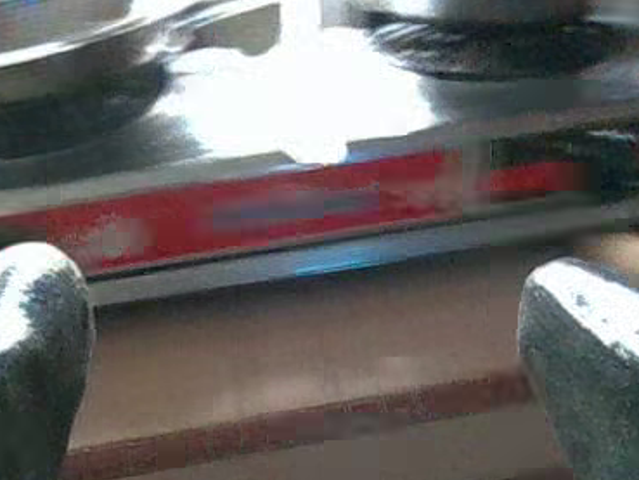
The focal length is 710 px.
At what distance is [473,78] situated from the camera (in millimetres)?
532

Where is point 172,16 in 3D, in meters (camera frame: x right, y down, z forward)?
(-0.111, -0.167, 0.523)

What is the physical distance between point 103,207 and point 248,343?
4.92 inches

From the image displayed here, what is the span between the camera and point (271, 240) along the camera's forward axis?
45.1cm

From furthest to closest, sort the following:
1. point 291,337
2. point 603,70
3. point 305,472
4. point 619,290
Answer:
point 603,70 > point 291,337 > point 305,472 > point 619,290

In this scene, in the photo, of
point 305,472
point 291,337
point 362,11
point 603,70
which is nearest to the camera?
point 305,472

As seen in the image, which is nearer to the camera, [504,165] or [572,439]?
[572,439]

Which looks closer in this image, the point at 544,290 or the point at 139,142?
the point at 544,290

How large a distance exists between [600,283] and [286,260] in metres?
0.37

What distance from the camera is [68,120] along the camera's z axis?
49.1 centimetres

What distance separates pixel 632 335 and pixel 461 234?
15.40 inches

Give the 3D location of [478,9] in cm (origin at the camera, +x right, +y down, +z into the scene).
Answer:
(11.8, -17.2, 53.8)

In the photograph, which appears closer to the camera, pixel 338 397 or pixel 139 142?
pixel 338 397

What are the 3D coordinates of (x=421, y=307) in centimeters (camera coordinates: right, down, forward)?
(6.5, 4.4, 45.5)

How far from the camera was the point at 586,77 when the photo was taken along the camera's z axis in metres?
0.52

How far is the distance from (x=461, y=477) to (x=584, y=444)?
1.118 ft

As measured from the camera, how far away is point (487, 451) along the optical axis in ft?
1.30

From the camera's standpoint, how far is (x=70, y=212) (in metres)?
0.43

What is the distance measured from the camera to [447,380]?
15.29 inches

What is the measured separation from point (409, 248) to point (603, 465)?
0.38 metres

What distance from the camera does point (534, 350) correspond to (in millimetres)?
100

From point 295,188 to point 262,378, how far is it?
12.2cm

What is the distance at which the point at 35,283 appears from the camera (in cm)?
8.5
